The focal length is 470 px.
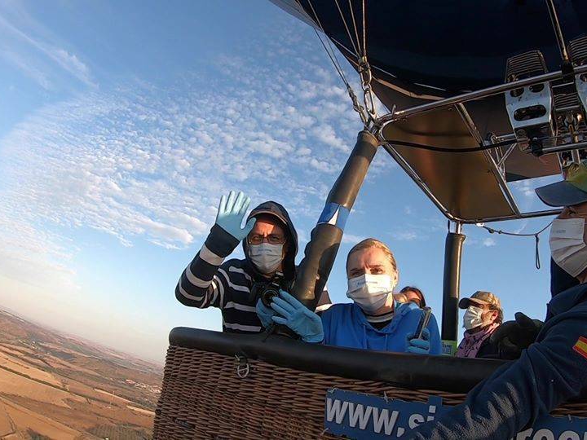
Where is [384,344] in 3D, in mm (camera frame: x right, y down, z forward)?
(274, 374, 1405)

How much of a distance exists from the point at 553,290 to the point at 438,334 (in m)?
0.36

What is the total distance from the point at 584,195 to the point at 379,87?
2.21 m

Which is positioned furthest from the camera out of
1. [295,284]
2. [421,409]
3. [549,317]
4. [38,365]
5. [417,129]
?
[38,365]

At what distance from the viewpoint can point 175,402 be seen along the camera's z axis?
1130 millimetres

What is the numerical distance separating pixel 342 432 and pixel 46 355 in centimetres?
2080

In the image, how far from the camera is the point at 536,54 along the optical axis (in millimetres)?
2321

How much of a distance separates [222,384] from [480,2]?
2337 millimetres

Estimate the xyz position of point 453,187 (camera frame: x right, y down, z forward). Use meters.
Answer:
(1.32, -0.27, 3.82)

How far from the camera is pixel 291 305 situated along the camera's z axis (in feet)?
3.88

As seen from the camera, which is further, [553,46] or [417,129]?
[417,129]

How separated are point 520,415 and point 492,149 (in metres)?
2.89

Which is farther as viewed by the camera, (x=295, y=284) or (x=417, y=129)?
(x=417, y=129)

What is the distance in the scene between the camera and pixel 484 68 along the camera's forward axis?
106 inches

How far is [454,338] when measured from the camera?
3463 mm

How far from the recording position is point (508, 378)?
64 cm

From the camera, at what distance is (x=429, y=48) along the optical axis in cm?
270

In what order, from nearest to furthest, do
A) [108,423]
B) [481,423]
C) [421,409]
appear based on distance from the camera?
[481,423] < [421,409] < [108,423]

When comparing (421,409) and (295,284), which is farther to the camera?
(295,284)

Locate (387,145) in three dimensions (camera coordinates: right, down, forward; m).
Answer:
(0.60, -0.47, 2.95)

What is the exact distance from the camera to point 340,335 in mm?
1430

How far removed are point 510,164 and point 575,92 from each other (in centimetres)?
126

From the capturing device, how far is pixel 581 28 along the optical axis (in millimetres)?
2430
